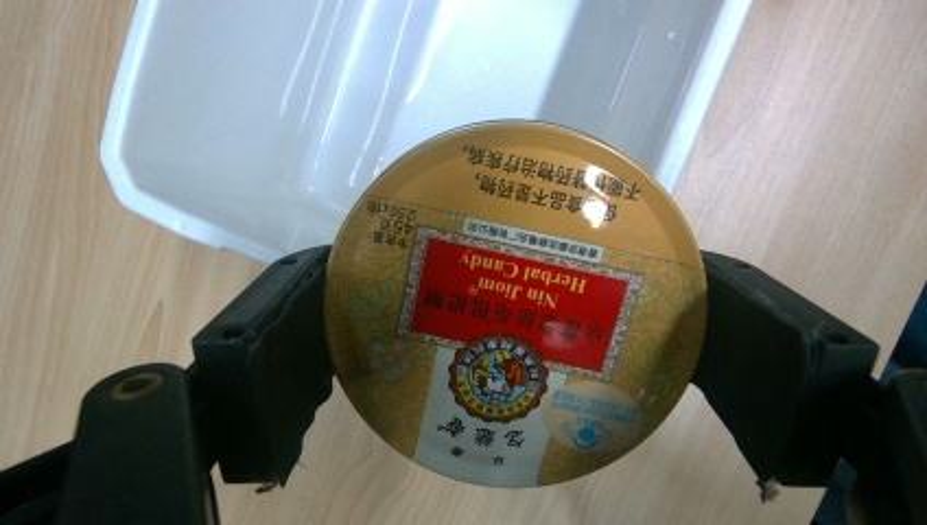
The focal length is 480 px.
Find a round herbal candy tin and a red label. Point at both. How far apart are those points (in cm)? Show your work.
Round herbal candy tin: pixel (517, 278), depth ≈ 8.3 cm
Red label: pixel (490, 292), depth ≈ 8.4 cm
Difference across the image ≈ 0.5 cm
Depth difference = 8.4 − 8.3 = 0.1 cm
Straight-line distance = √(difference across the image² + depth difference²) = √(0.5² + 0.1²) = 0.5 cm
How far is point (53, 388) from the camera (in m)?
0.312
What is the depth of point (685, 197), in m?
0.255
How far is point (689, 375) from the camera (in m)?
0.088
